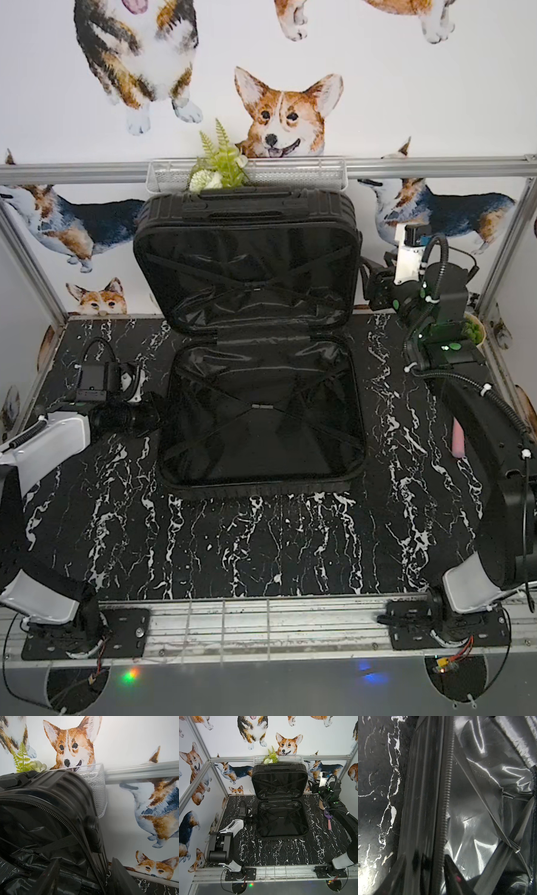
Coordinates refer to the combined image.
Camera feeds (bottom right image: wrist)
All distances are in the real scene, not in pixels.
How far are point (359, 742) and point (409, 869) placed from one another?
0.492 ft

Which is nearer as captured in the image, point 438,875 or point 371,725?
point 438,875

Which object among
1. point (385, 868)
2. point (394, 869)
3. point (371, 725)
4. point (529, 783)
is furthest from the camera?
point (529, 783)

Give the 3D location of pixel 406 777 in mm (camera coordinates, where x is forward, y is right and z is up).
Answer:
(148, -66, 42)

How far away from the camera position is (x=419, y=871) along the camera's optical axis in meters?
0.085

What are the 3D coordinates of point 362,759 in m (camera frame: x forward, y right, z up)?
(0.105, -0.105, 0.054)

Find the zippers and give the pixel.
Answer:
(444, 809)

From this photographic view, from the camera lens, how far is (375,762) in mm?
116

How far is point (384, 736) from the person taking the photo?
0.399 ft

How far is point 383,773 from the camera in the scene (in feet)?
0.406

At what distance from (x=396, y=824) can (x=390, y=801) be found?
0.111ft

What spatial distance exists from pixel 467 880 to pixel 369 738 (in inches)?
13.51

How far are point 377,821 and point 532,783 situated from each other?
0.302 m

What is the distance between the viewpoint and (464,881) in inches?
2.65

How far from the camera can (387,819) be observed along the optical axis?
131 millimetres

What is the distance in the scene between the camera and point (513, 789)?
0.290 metres

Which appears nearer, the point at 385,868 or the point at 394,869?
the point at 394,869

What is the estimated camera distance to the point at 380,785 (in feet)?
0.398
